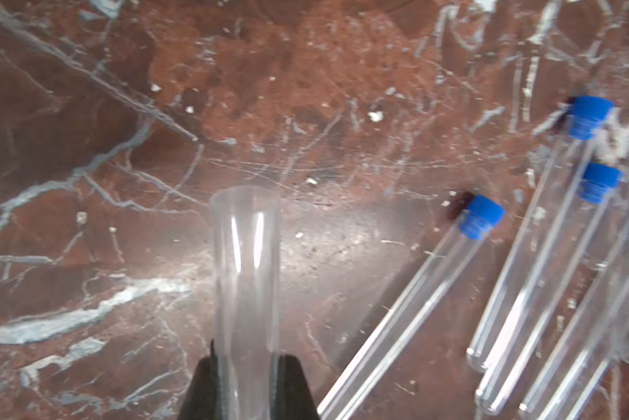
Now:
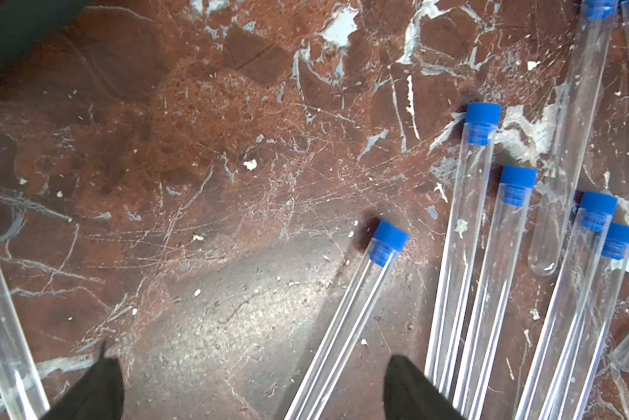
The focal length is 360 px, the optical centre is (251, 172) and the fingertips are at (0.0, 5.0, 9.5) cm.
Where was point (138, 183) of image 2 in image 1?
[268, 113]
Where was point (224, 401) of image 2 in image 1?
[300, 342]
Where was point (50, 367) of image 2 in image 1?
[148, 286]
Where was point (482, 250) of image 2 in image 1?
[549, 239]
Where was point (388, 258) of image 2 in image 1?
[482, 233]
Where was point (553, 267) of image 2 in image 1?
[603, 265]
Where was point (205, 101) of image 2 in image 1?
[350, 40]
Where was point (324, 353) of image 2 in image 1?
[396, 311]
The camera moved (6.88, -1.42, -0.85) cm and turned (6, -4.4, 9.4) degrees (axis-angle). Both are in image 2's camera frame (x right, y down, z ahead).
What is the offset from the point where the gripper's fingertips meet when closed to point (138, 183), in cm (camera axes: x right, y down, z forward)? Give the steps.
In image 1: (268, 113)
Lens distortion: small
Without the rotation = (268, 113) rotated by (-6, 4.4, -9.4) degrees = (289, 147)
Parallax in x = 289 - 138 = 151 px
Pixels from centre = 289 - 251 = 38 px
Depth = (focal length * move right - pixels from centre * move ahead) / parallax = (360 * 6.88 - 38 * (-0.85)) / 151 = (2476.8 - (-32.3)) / 151 = 2509.1 / 151 = 16.6 cm
Right of the camera = (x - centre x) * depth / focal length = (138 - 251) * 16.6 / 360 = -5.2 cm
Down from the camera = (y - centre y) * depth / focal length = (183 - 172) * 16.6 / 360 = 0.5 cm
From the fingertips = (right, down, depth) - fingertips = (-5.2, 0.5, 16.6) - (0.0, 5.0, 9.5) = (-5.2, -4.5, 7.1) cm
Would the fingertips close on that exact spot? no
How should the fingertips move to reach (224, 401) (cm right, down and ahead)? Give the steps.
In image 1: (300, 342)
Lens distortion: small
Without the rotation = (300, 342) rotated by (-6, 4.4, -9.4) degrees = (365, 380)
Parallax in x = 365 - 224 = 141 px
Pixels from centre = 365 - 251 = 114 px
Depth = (focal length * move right - pixels from centre * move ahead) / parallax = (360 * 6.88 - 114 * (-0.85)) / 141 = (2476.8 - (-96.9)) / 141 = 2573.7 / 141 = 18.3 cm
Right of the camera ~ -1.3 cm
Down from the camera ~ 10.9 cm
From the fingertips = (right, down, depth) - fingertips = (-1.3, 10.9, 18.3) - (0.0, 5.0, 9.5) = (-1.3, 5.9, 8.8) cm
Would the fingertips close on that exact spot? no
